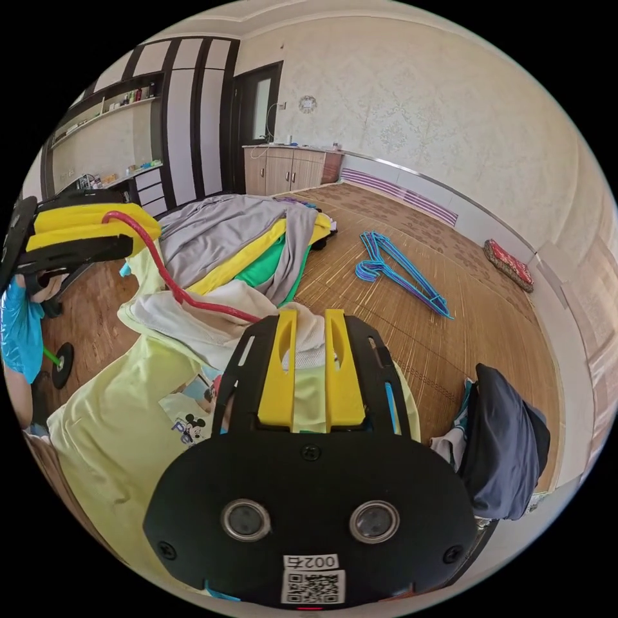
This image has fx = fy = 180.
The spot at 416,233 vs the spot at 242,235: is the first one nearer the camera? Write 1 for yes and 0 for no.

0

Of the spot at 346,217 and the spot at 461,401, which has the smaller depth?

spot at 461,401

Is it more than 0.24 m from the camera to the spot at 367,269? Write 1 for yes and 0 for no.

1

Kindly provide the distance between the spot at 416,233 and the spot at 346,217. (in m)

0.524

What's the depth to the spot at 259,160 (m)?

1.794

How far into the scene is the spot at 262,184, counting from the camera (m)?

2.034

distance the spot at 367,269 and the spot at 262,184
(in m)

2.324

